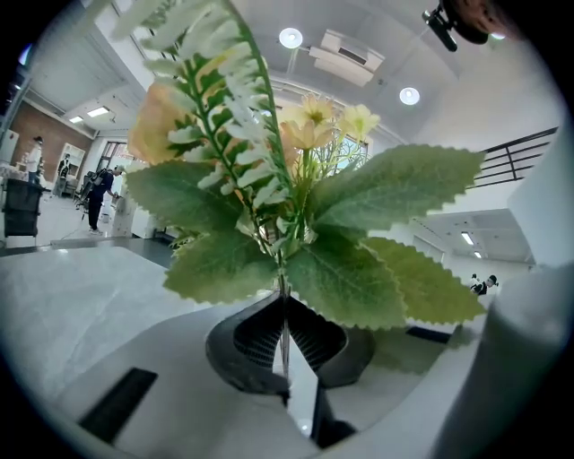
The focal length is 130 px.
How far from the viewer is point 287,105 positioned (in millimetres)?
3155

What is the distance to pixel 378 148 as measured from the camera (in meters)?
3.473
